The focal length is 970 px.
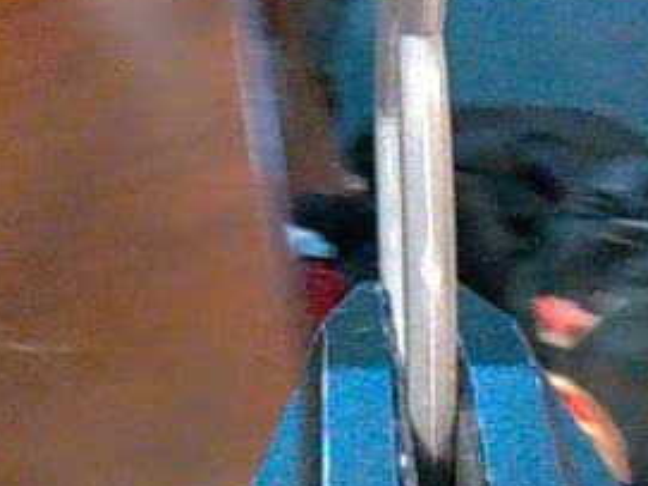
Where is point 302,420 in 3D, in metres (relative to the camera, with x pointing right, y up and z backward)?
(-0.002, -0.015, -0.084)

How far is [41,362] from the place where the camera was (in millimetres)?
222

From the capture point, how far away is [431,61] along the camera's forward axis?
0.09 m

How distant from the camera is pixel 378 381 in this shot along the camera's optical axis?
0.279 feet

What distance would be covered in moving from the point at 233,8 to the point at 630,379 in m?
0.17

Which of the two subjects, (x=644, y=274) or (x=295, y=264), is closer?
(x=295, y=264)

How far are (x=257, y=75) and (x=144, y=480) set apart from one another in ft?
0.43

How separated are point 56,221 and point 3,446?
68 millimetres

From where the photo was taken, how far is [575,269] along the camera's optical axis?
0.41m

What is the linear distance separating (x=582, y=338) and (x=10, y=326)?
19.3 centimetres

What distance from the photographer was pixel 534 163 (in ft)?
1.69

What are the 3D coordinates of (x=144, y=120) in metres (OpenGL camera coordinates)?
(-0.052, 0.035, -0.277)

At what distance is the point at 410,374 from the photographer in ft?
0.28

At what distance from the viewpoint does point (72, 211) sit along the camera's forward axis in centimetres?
25.7

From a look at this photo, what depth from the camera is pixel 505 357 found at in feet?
0.29

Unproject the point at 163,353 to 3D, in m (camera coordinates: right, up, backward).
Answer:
(-0.035, -0.024, -0.215)

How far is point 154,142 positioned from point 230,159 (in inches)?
1.07

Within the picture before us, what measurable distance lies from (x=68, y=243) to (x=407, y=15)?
17.9 cm

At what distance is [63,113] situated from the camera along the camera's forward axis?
0.29m
